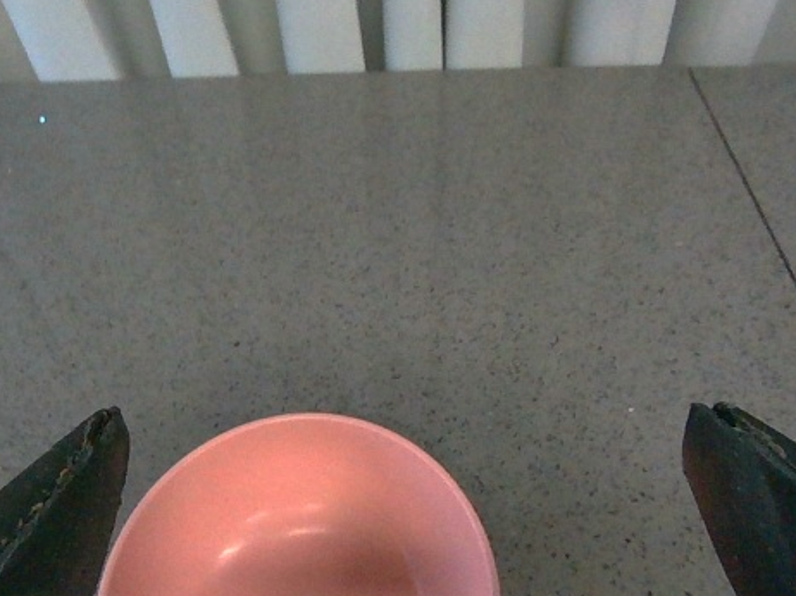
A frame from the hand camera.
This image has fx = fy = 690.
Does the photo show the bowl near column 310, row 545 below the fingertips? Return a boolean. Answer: True
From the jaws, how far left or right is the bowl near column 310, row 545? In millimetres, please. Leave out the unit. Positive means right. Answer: -16
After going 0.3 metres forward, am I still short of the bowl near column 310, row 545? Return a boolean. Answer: False
